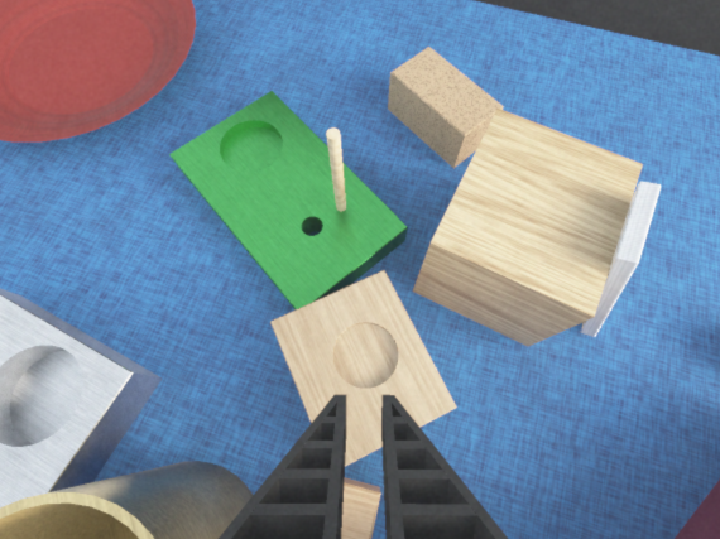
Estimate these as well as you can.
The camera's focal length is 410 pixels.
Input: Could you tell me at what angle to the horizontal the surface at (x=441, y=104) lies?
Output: about 1 degree
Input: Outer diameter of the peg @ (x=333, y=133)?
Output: about 6 millimeters
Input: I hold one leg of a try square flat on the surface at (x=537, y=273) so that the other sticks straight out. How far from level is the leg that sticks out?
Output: about 90 degrees
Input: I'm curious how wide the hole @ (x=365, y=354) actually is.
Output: about 32 millimeters
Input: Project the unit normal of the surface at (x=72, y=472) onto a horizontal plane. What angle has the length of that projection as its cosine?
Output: about 0 degrees
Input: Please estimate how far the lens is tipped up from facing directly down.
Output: about 20 degrees
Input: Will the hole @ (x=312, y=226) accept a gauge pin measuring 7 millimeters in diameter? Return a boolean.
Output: true
